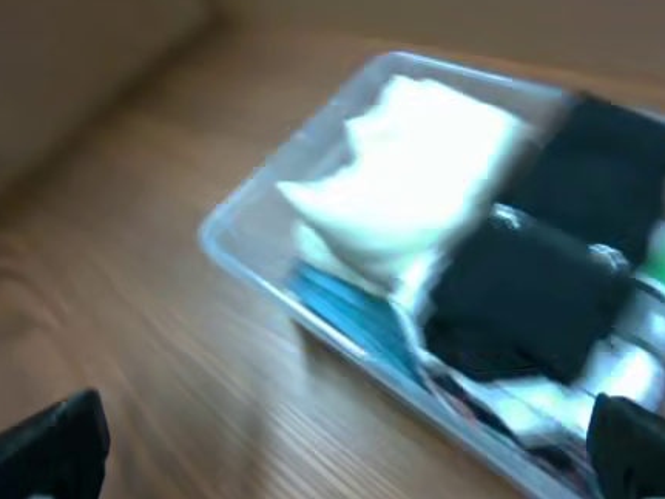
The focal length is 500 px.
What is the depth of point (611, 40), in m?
0.56
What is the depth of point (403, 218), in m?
0.38
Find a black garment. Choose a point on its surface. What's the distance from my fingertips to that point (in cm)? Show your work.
Where the fingertips would meet: pixel (358, 417), depth ≈ 9.5 cm
Black garment: pixel (588, 189), depth ≈ 33.1 cm
Forward = object depth − fingertip depth = 33.1 − 9.5 = 23.6 cm
Right of the fingertips ≈ 15.2 cm
Down from the fingertips ≈ -6.4 cm
Total distance = √(forward² + right² + down²) = √(23.6² + 15.2² + (-6.4)²) = 28.8 cm
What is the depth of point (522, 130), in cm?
43.7
